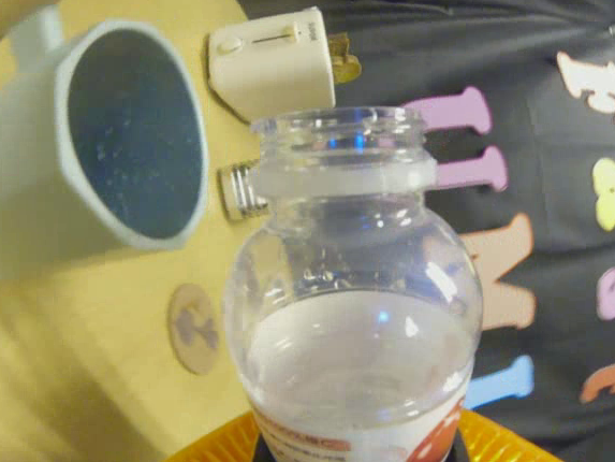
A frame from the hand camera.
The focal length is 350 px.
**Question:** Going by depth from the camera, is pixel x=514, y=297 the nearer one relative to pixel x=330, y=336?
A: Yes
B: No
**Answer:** B

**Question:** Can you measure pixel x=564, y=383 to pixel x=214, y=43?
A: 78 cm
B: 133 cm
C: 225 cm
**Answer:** B

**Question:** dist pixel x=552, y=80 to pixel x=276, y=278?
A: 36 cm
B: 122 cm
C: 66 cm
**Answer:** B

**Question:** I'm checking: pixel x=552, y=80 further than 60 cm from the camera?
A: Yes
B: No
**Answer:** A

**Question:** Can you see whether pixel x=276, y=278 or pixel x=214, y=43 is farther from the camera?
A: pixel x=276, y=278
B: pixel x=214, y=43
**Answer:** B

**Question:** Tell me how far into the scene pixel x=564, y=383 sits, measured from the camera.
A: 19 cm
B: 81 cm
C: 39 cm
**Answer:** B

